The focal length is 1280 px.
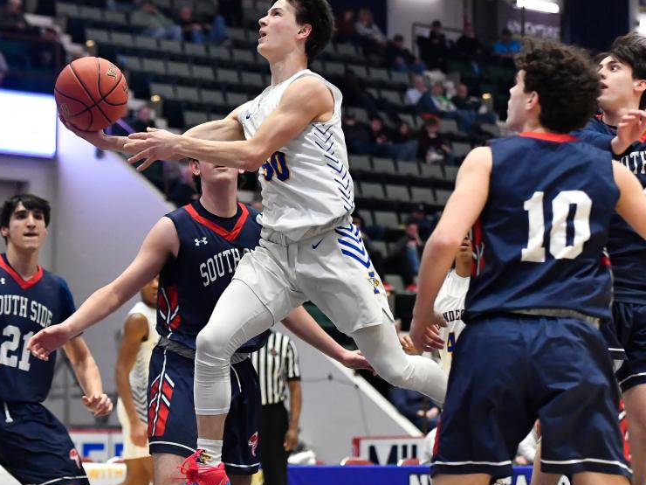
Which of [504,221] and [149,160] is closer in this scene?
[504,221]

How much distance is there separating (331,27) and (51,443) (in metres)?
2.38

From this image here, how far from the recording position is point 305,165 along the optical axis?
494 cm

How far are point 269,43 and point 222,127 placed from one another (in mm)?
389

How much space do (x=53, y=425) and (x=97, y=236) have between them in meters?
10.1

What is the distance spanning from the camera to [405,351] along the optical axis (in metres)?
5.52

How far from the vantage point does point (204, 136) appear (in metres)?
5.19

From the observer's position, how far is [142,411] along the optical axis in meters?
8.47

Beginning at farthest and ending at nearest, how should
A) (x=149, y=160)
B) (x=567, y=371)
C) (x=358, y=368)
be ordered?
(x=358, y=368), (x=149, y=160), (x=567, y=371)

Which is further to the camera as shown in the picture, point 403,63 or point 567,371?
point 403,63

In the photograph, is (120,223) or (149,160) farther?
(120,223)

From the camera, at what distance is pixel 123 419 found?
8.41 meters

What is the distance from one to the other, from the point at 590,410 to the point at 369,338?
136cm

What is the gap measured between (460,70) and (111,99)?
1930 centimetres

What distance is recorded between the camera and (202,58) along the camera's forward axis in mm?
19243

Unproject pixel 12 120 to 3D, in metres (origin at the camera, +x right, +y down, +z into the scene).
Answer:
(-3.87, -1.52, 15.86)

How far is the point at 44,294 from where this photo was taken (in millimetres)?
6243

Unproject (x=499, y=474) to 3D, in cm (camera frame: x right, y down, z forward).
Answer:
(52, 68, 375)

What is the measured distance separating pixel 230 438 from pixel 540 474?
1306 millimetres

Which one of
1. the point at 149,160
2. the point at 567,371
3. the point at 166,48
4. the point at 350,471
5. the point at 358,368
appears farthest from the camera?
the point at 166,48

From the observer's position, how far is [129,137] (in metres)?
4.66

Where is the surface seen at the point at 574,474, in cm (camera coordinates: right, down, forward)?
(73, 68, 374)

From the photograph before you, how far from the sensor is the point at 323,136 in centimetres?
499
